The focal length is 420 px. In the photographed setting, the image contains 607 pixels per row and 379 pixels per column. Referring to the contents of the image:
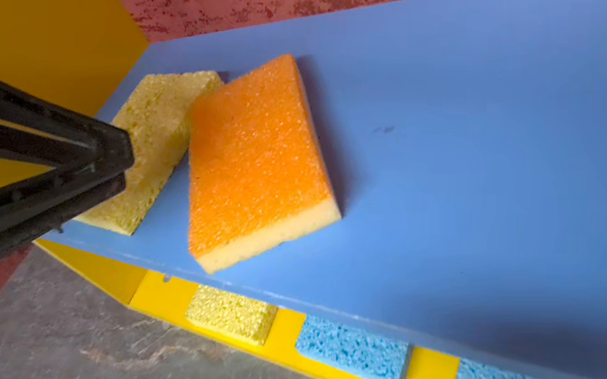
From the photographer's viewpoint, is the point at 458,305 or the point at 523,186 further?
the point at 523,186

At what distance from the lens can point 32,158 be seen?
17.4cm

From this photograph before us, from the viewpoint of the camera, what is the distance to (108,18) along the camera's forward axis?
370 mm

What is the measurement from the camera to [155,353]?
1.207 ft

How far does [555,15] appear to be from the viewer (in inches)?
8.66

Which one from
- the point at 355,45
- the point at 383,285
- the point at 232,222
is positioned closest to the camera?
the point at 383,285

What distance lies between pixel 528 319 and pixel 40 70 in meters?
0.358

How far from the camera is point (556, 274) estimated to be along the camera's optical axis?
0.144 meters

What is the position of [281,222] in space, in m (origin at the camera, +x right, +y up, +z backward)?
(-0.010, -0.014, -0.181)

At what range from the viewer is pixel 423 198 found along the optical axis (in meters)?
0.182

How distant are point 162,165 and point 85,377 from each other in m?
0.252

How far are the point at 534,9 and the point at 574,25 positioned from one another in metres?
0.024

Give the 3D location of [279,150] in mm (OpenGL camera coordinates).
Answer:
(-13, 17, -205)

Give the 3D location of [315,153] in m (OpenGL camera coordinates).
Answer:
(0.005, 0.015, -0.196)

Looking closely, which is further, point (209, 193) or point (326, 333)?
point (326, 333)

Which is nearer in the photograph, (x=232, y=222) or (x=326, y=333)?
(x=232, y=222)

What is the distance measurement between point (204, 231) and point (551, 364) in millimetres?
142

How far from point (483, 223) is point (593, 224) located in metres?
0.034

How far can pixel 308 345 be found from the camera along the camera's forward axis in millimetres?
289

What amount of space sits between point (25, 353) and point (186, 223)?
345 millimetres

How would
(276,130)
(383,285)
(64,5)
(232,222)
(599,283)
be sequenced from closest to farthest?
(599,283), (383,285), (232,222), (276,130), (64,5)

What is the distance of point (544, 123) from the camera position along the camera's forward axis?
0.599ft

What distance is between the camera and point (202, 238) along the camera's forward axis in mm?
193
